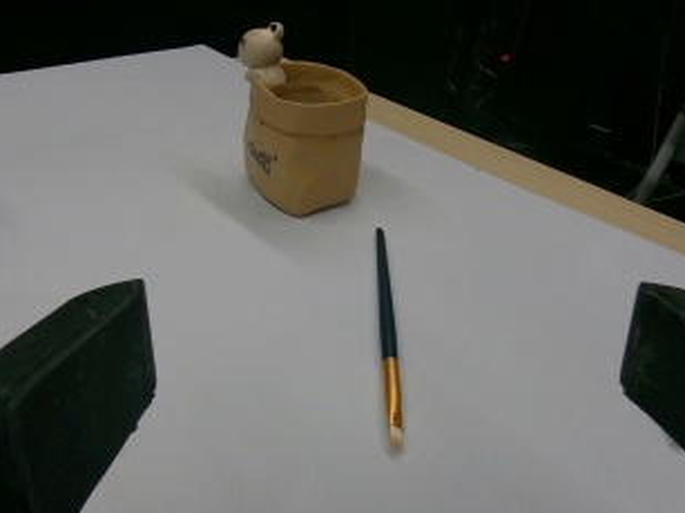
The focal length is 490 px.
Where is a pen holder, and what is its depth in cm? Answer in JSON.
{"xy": [304, 128], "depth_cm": 27.6}
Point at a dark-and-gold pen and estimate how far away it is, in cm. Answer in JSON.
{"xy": [387, 311], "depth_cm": 24.4}
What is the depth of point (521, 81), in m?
1.769
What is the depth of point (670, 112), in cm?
148.0
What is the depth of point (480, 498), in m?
0.179
